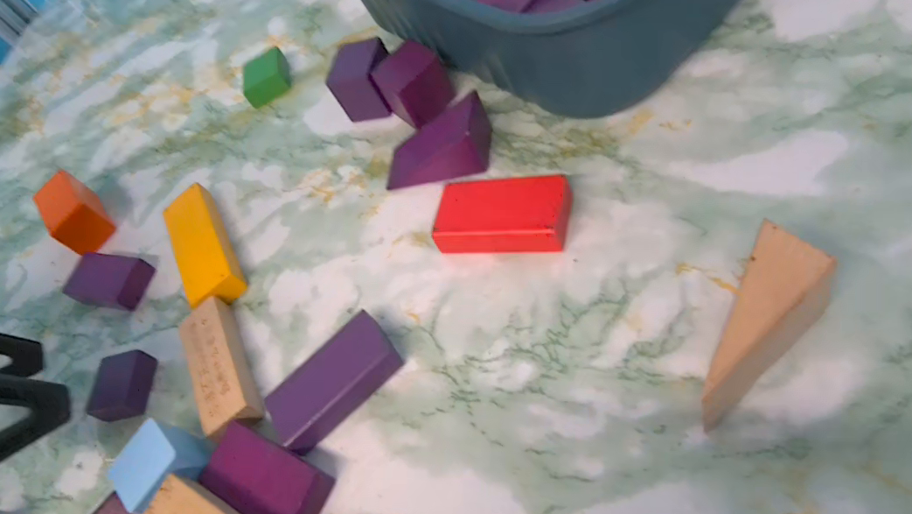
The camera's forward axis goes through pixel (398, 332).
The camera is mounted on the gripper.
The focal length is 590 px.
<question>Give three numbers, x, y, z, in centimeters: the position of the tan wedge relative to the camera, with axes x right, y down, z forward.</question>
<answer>(10.1, -0.2, 18.2)</answer>
